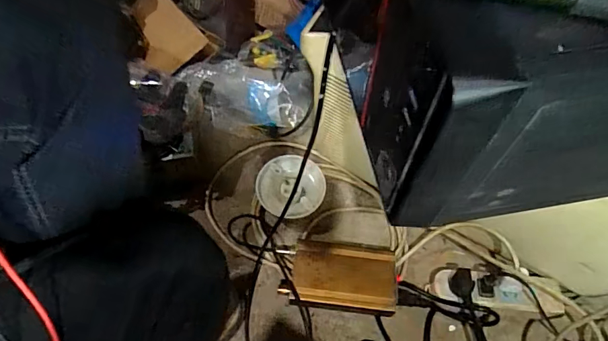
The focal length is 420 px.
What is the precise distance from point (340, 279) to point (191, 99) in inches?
13.88

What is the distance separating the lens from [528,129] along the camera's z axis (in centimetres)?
21.3

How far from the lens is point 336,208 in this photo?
685 mm

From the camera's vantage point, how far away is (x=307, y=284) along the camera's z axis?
0.569 metres

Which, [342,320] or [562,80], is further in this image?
[342,320]

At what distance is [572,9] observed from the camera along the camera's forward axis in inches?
7.21

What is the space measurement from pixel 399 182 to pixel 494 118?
0.323 ft

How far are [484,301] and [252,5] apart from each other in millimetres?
634

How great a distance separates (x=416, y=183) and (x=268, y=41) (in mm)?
567

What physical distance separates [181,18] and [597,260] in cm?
72.2

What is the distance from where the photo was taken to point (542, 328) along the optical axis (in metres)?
0.569

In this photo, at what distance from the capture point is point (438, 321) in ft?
1.937

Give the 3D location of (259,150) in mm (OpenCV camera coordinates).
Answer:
(-78, -36, 743)

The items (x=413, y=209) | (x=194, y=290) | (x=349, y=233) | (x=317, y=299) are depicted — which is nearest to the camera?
(x=413, y=209)

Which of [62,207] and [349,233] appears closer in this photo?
[62,207]

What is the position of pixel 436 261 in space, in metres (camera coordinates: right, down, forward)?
(0.203, 0.140, 0.639)

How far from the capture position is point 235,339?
58.5 centimetres

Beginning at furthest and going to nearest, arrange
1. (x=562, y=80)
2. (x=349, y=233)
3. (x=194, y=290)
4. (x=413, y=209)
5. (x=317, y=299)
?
1. (x=349, y=233)
2. (x=317, y=299)
3. (x=194, y=290)
4. (x=413, y=209)
5. (x=562, y=80)

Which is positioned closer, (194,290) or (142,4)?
(194,290)

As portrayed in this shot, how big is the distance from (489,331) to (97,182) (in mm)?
528

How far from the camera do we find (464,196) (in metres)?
0.281

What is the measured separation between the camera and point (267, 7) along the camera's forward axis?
79.9 centimetres

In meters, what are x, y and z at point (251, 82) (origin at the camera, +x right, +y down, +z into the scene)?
(-0.086, -0.145, 0.692)
